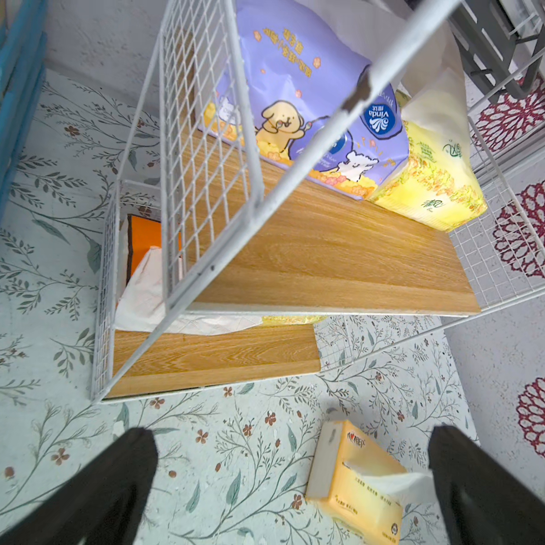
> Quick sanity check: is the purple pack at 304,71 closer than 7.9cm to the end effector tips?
nope
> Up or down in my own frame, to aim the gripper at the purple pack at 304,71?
up
